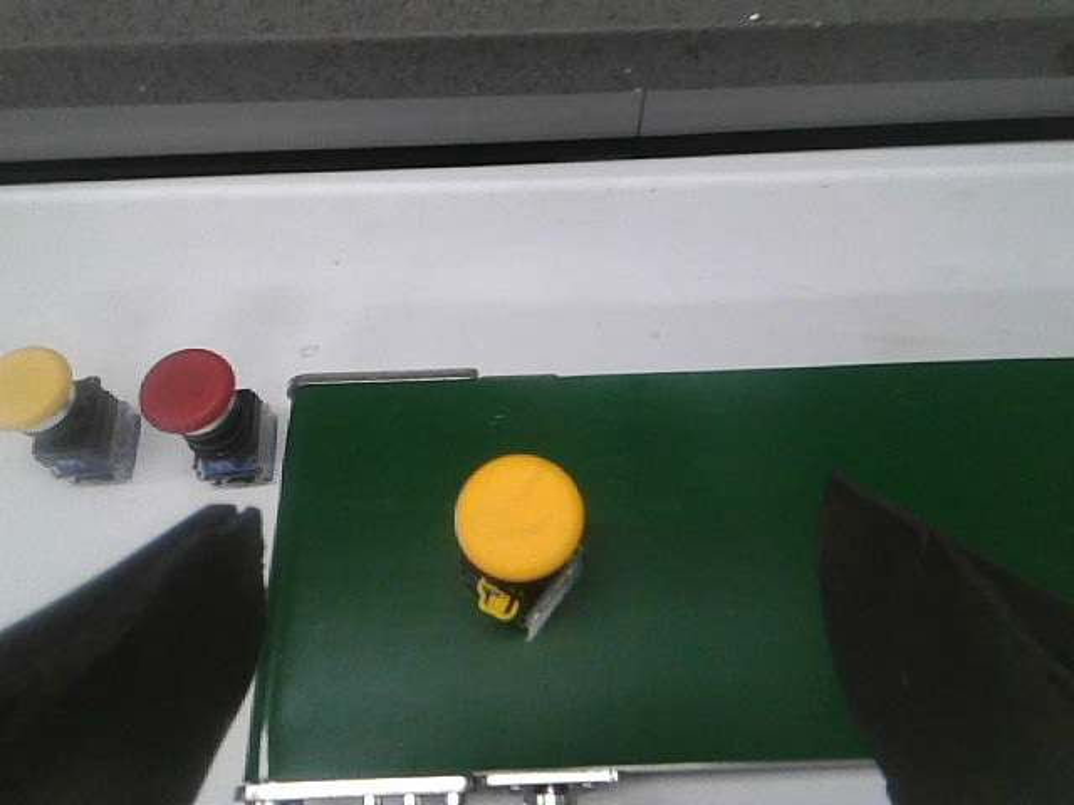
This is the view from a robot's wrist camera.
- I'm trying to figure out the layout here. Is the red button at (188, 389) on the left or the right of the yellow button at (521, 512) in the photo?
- Left.
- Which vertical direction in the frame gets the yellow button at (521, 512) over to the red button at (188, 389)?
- Up.
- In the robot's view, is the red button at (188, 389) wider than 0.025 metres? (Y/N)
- Y.
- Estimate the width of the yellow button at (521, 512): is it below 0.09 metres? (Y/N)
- Y.
